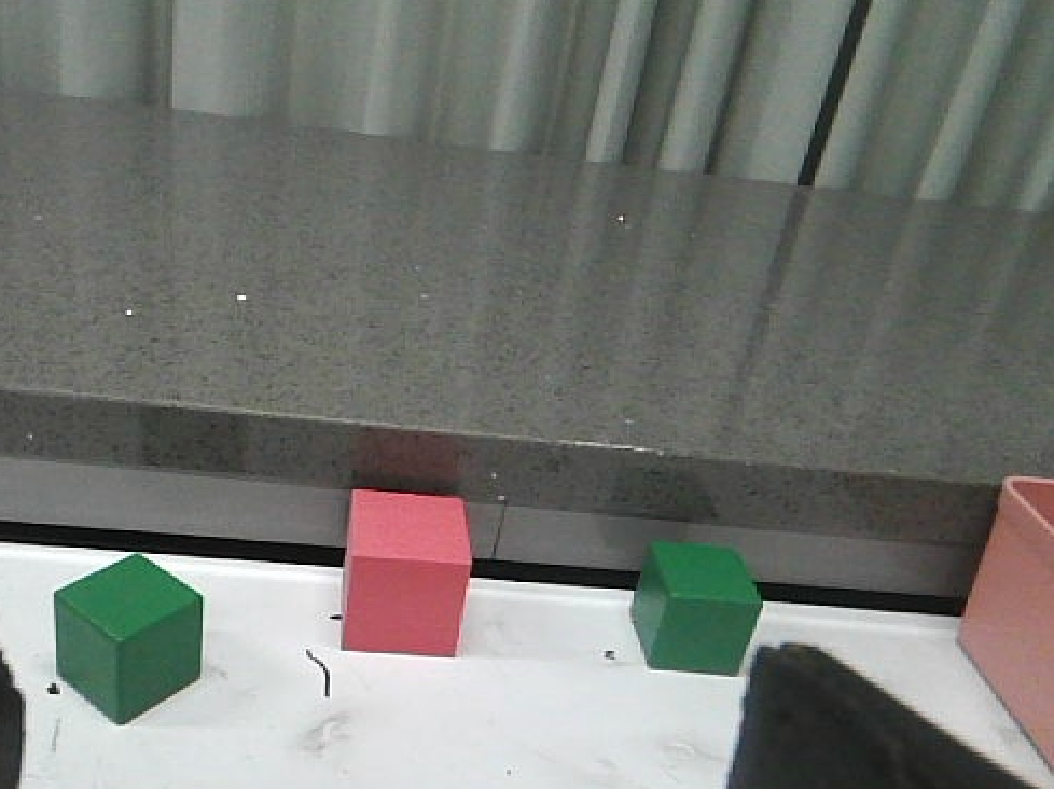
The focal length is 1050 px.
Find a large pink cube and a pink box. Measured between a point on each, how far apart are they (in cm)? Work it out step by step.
Large pink cube: pixel (408, 563), depth ≈ 51.3 cm
Pink box: pixel (1027, 624), depth ≈ 54.7 cm
Difference across the image ≈ 31.9 cm
Depth difference = 54.7 − 51.3 = 3.4 cm
Straight-line distance = √(difference across the image² + depth difference²) = √(31.9² + 3.4²) = 32.1 cm
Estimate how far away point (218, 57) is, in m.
1.056
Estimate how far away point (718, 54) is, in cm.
108.2
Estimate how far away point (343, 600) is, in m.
0.550
